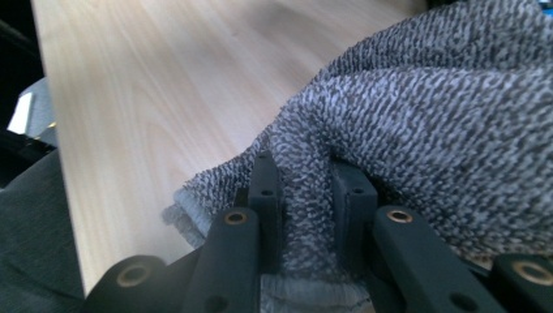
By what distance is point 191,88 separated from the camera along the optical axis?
18.4 centimetres

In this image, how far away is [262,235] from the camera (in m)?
0.07

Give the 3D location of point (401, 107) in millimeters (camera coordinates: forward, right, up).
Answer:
(81, 36, 14)

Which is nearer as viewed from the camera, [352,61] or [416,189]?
[416,189]

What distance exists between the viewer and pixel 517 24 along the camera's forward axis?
80 millimetres

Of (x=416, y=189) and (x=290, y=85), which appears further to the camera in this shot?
(x=290, y=85)

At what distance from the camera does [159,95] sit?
0.19 metres

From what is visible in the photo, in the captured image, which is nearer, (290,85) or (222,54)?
(290,85)

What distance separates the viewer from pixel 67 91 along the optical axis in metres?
0.24

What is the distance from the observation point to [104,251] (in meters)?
0.16

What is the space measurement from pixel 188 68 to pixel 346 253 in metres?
0.17

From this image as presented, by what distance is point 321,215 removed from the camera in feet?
0.28

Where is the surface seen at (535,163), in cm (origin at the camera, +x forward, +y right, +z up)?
(6.7, 6.2, -0.2)

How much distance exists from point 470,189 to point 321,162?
0.04 meters

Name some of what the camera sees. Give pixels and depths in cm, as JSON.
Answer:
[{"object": "grey cloth", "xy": [418, 118], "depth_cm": 7.8}]

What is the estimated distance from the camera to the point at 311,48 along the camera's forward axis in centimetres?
16.3

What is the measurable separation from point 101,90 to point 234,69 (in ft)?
0.39

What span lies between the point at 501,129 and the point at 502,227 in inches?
0.97
